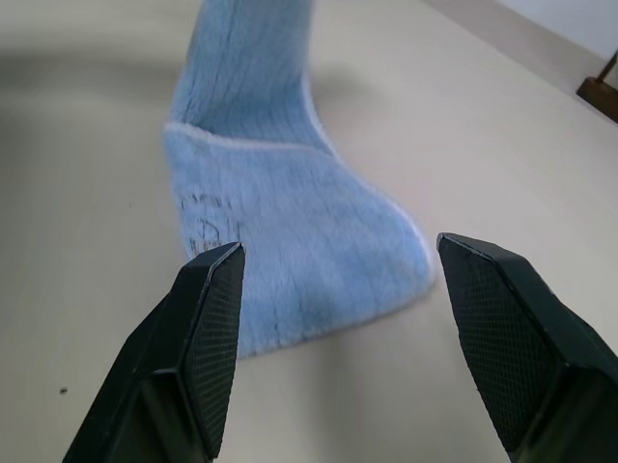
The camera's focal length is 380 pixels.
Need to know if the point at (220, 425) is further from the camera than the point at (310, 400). no
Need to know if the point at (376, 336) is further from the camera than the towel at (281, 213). no
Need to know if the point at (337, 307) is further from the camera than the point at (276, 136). no
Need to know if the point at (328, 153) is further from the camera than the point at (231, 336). yes
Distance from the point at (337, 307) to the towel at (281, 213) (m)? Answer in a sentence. The actual distance between the towel at (281, 213) and the point at (337, 307) is close to 0.063 m.
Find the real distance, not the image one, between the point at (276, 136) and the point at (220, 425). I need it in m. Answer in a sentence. The vector from the point at (276, 136) to the point at (220, 425) has a length of 0.216 m.
